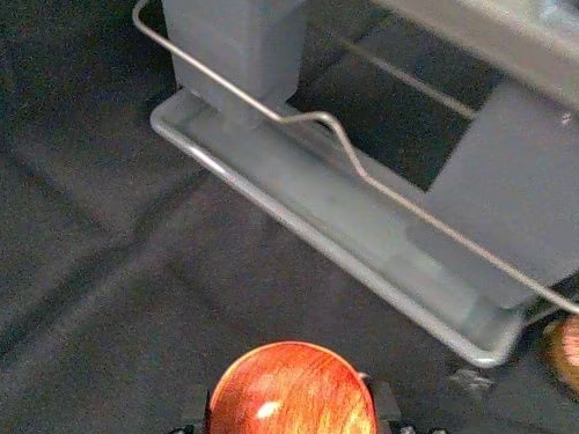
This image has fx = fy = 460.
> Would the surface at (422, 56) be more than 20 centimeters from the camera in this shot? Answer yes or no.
yes
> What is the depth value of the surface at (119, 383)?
21.8 centimeters
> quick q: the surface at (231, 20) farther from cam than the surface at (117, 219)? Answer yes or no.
no
